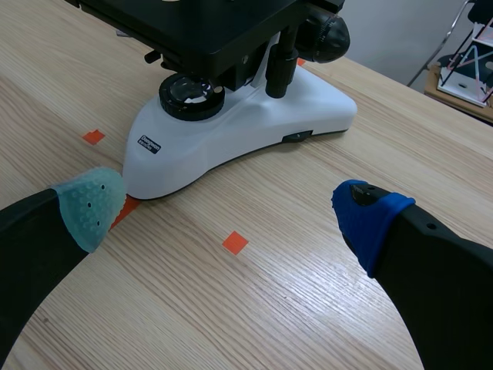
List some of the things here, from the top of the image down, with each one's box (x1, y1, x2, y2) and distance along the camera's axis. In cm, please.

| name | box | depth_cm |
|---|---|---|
| white microscope | [67, 0, 357, 200] | 29.7 |
| orange tape square | [82, 130, 105, 145] | 35.6 |
| orange tape square | [111, 195, 140, 228] | 31.3 |
| orange tape square | [223, 231, 249, 255] | 30.3 |

